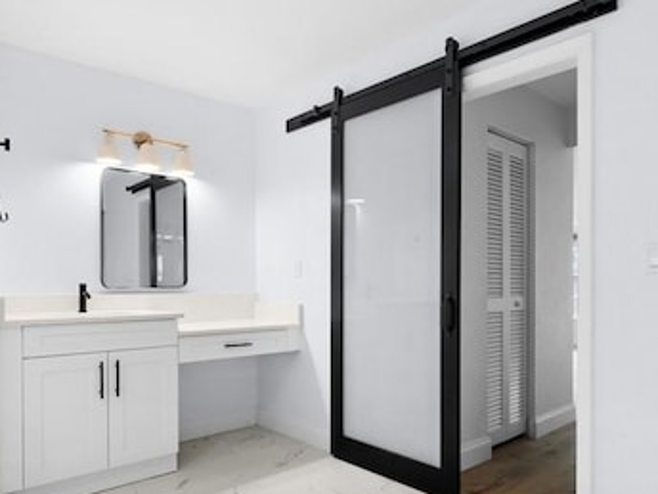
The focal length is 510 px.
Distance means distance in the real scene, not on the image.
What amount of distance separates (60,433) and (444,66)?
2574mm

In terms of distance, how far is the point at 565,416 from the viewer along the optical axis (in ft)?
12.1

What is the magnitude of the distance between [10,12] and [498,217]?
9.51 feet

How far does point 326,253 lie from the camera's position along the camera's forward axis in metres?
3.28

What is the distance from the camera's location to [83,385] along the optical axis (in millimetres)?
2474

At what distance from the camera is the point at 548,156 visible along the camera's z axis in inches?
147

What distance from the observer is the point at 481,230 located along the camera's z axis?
10.4 feet

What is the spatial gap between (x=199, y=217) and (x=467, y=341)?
6.54ft

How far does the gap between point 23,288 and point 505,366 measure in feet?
9.67

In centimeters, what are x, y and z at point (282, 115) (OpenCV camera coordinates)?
(-33, -91, 371)

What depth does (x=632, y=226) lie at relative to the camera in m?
1.93

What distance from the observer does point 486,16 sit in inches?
97.3

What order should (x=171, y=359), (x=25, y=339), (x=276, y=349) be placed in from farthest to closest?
(x=276, y=349), (x=171, y=359), (x=25, y=339)

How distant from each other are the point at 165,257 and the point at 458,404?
2096mm

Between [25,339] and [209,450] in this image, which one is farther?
[209,450]

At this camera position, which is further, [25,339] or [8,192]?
[8,192]

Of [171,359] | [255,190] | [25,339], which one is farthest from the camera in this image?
[255,190]

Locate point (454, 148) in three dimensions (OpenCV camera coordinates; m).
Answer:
(0.62, -0.47, 2.53)

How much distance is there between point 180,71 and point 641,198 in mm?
2664

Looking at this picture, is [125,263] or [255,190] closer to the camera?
[125,263]

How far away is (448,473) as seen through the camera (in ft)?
7.87

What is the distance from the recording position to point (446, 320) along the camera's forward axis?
2485 millimetres

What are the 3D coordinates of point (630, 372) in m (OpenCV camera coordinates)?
(1.15, 0.48, 1.90)
